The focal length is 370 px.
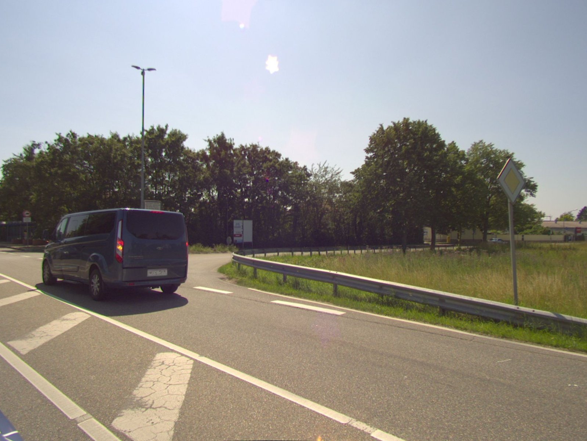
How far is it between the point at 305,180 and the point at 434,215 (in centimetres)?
1534

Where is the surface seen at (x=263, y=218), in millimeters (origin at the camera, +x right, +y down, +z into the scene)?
(-3699, -215, 44538)

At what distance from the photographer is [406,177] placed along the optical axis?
125 ft

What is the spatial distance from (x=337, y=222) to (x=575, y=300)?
46.4 meters

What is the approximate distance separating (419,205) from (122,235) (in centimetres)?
3362

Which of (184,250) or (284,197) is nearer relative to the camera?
(184,250)

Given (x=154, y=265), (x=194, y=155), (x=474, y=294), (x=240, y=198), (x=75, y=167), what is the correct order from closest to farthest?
(x=154, y=265)
(x=474, y=294)
(x=75, y=167)
(x=194, y=155)
(x=240, y=198)

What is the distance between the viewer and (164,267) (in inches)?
264

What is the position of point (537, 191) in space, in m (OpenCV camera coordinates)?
(34.15, -3.99, 53.64)

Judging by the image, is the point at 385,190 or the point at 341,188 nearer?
the point at 385,190

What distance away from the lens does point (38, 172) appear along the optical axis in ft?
106

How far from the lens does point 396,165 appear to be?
38.4 m

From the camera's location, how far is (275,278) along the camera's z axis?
11.1 m

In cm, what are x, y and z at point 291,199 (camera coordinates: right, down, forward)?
(-37, -277, 5026)

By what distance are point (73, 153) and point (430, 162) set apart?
3362cm

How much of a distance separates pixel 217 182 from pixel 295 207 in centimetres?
1380

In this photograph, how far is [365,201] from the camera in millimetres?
40674

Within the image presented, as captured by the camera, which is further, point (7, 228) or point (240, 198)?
point (7, 228)

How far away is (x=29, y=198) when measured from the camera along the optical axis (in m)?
38.7

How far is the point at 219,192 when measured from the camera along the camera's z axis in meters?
39.1

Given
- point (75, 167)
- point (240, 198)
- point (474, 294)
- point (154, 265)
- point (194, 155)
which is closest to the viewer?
point (154, 265)

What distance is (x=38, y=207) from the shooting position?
1563 inches

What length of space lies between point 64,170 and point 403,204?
114 feet
